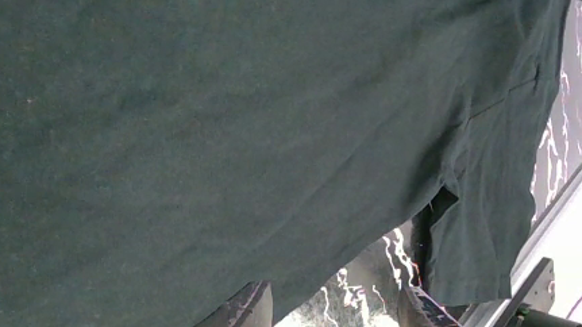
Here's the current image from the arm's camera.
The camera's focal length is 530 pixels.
Q: How big is the gap between the gripper tips and the black cloth seen at (174, 102)? [cm]
A: 12.8
